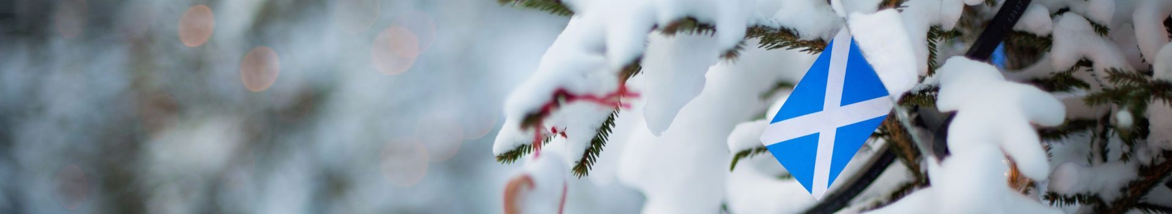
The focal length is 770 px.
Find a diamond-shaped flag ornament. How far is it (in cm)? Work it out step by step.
Location: (828, 115)
Edge pixels: (795, 179), (860, 52)
Span in pixels = sqrt((860 - 795)^2 + (179 - 52)^2) = 143 px
Physical span: about 7.0 cm
Distance = focal length * physical span / span in pixels = 770 * 7.0 / 143 = 37.7 cm
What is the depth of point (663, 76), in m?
0.35
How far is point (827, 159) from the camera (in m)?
0.38
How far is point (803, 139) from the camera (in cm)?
38.3
